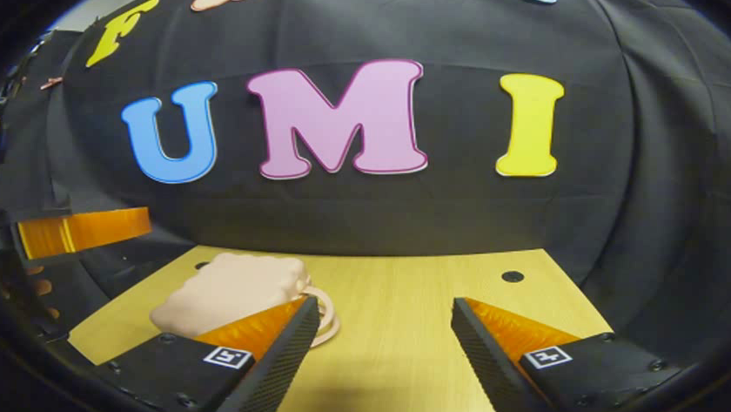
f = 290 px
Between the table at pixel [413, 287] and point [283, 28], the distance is 29.2 inches.
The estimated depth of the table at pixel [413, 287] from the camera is 24.1 inches.
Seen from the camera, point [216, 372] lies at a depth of 2.7 inches.
